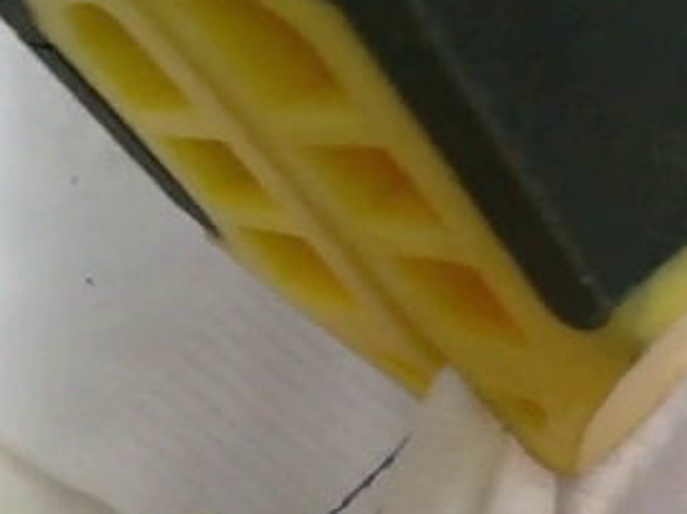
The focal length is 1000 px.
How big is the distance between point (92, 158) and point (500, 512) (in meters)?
0.135

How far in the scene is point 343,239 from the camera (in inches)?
2.88

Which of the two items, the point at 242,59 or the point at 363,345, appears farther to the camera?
the point at 363,345

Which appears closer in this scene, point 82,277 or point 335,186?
point 335,186

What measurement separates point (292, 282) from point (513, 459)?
0.96 inches

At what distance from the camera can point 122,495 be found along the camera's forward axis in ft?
0.539

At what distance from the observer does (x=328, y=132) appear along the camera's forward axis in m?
0.061

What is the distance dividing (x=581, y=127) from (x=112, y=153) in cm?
15.3

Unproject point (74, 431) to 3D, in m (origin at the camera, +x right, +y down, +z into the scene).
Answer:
(-0.043, 0.028, 0.171)

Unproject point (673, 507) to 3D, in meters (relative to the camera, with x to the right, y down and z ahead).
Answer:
(0.048, 0.037, 0.142)

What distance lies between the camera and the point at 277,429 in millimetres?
163

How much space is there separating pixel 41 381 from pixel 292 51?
12.9 centimetres

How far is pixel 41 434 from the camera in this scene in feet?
0.565

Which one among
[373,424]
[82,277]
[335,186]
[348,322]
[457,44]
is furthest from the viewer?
[82,277]

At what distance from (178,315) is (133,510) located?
0.033 m

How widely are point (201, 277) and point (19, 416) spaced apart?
37mm

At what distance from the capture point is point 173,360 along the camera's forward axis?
17.2 cm

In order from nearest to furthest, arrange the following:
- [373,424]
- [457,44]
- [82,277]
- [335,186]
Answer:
1. [457,44]
2. [335,186]
3. [373,424]
4. [82,277]

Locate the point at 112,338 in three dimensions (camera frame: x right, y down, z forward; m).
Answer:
(-0.039, 0.014, 0.177)

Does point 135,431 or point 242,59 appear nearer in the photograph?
point 242,59

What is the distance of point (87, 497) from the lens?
165 mm

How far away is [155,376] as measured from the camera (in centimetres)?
17.2

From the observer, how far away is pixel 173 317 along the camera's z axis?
0.176 metres
